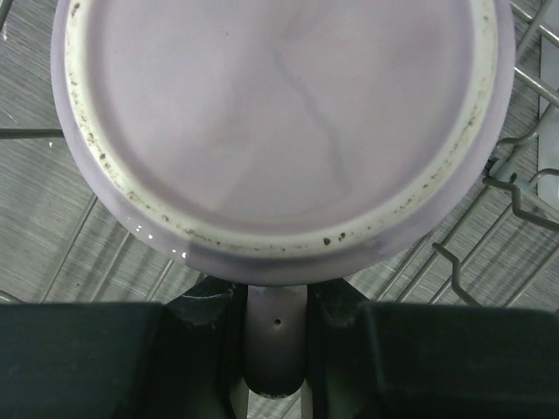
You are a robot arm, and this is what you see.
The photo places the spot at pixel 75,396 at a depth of 2.9 cm.
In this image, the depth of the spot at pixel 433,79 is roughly 6.8 cm.
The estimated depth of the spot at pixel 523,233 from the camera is 22.6 cm.
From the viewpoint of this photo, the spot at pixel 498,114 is 7.3 cm away.
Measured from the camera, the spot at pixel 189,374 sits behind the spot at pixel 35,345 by 2.0 cm.
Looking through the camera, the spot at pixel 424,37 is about 6.8 cm away.
